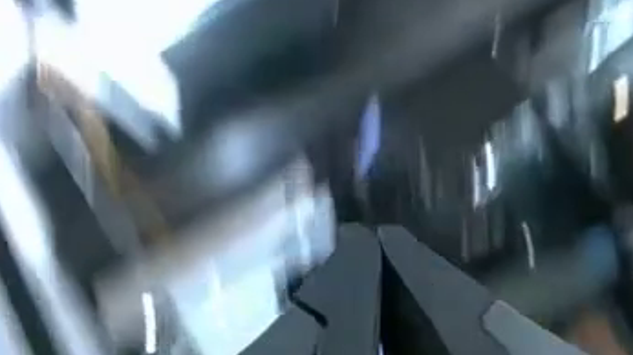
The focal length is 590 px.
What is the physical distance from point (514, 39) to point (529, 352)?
3269 millimetres

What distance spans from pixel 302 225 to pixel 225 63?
3.099 feet

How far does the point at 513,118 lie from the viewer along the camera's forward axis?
3032 mm

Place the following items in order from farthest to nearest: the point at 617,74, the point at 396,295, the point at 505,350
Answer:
the point at 617,74
the point at 396,295
the point at 505,350

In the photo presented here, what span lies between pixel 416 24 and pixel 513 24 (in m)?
0.512

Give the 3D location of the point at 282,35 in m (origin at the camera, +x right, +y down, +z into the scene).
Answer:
(-0.175, -0.752, 3.107)

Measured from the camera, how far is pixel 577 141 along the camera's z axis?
117.54 inches

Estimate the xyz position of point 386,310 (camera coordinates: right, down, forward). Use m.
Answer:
(0.011, 0.020, 0.089)

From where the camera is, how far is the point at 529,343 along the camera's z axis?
0.209ft

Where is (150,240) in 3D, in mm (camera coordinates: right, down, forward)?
(-835, 317, 3029)

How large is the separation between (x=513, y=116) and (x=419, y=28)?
2.199 feet

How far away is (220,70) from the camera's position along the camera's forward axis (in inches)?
122.13

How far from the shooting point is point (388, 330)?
0.089 meters

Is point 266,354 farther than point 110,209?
No

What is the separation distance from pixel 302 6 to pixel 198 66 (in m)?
0.638

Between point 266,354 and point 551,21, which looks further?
point 551,21

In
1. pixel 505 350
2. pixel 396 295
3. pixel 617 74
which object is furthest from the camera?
pixel 617 74

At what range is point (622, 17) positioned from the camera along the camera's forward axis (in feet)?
9.950

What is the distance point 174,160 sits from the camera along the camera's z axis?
3.074 m

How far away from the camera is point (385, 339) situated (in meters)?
0.091

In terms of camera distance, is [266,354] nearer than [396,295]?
Yes

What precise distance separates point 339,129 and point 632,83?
1525mm

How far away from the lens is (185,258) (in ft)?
9.872
